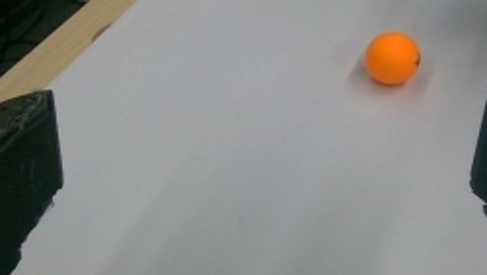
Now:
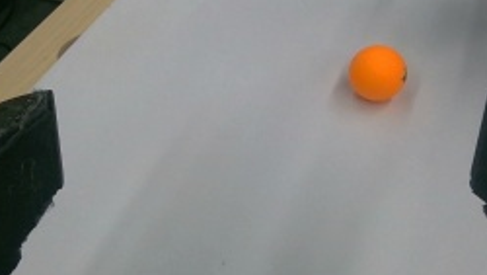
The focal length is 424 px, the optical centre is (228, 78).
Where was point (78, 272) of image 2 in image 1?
[108, 224]
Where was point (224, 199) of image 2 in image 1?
[244, 167]
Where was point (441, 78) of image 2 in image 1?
[453, 67]
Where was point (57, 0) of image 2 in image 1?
[84, 2]
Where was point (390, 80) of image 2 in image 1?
[404, 65]
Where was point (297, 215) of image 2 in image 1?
[310, 182]
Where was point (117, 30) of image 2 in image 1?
[149, 17]
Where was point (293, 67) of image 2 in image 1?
[312, 53]
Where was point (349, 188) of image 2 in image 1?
[361, 160]
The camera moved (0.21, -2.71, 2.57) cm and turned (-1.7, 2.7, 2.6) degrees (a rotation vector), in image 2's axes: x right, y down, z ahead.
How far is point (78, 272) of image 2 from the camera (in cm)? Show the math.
Same point in image 1: (108, 224)
Lens distortion: small
Without the rotation = (108, 224) rotated by (1.7, -2.7, -2.6) degrees = (94, 218)
Disparity in y = 218 - 272 = -54 px
Pixels from centre = 218 - 78 = 140 px
Depth = (focal length · move down - pixels from centre · move ahead) / disparity = (424 · (-2.71) - 140 · 2.57) / (-54) = (-1149.04 - 359.8) / (-54) = -1508.84 / (-54) = 27.9 cm
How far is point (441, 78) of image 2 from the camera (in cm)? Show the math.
Same point in image 1: (453, 67)
Lens distortion: small
Without the rotation = (453, 67) rotated by (1.7, -2.7, -2.6) degrees = (427, 45)
Disparity in y = 45 - 78 = -33 px
Pixels from centre = 45 - 78 = -33 px
Depth = (focal length · move down - pixels from centre · move ahead) / disparity = (424 · (-2.71) - (-33) · 2.57) / (-33) = (-1149.04 - (-84.81)) / (-33) = -1064.23 / (-33) = 32.2 cm
